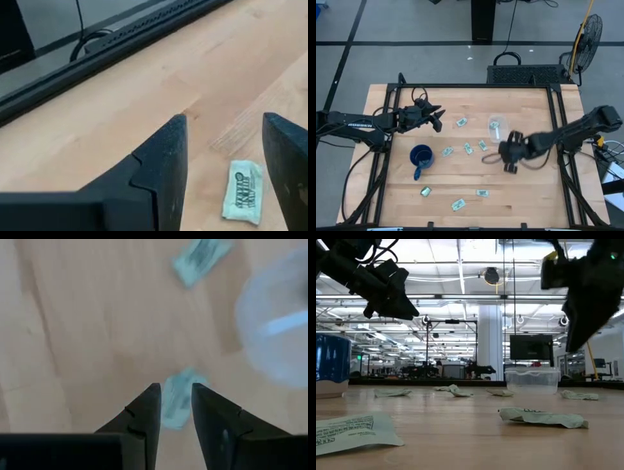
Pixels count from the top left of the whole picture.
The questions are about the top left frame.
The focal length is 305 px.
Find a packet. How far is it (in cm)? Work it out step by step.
Location: (244, 191)
Edges: (227, 190), (262, 193)
Size in pixels = √((262 - 227)² + (193 - 190)²) = 35 px
Real size ≈ 3.2 cm
Distance from the camera = focal length · real size / size in pixels = 305 · 3.2 / 35 = 27.9 cm
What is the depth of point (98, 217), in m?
0.04
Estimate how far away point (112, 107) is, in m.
0.34
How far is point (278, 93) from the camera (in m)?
0.37
